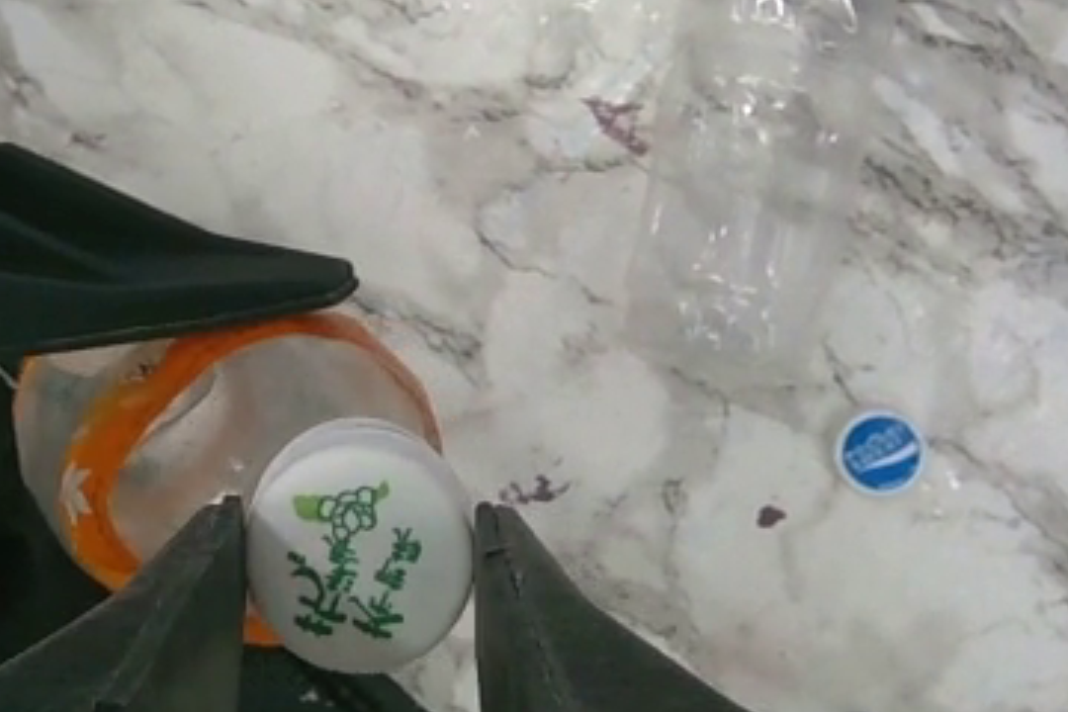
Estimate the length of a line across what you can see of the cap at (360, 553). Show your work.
True size ~ 3.1 cm
Endpoints: (360, 419), (360, 671)
Apparent size = 671 - 419 = 252 px
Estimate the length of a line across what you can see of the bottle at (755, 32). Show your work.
True size ~ 6.7 cm
Endpoints: (683, 16), (879, 62)
Apparent size = sqrt((879 - 683)**2 + (62 - 16)**2) = 201 px
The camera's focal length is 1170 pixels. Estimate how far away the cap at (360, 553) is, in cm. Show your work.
Depth = focal length * true size / apparent size = 1170 * 3.1 / 252 = 14.4 cm
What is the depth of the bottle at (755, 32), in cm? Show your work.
Depth = focal length * true size / apparent size = 1170 * 6.7 / 201 = 39.0 cm
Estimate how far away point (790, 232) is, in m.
0.397
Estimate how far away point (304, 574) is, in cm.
14.1
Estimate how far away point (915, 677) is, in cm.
39.9
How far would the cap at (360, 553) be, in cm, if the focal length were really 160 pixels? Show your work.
Depth = focal length * true size / apparent size = 160 * 3.1 / 252 = 2.0 cm
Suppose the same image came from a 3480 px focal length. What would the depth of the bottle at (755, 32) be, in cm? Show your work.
Depth = focal length * true size / apparent size = 3480 * 6.7 / 201 = 116.0 cm
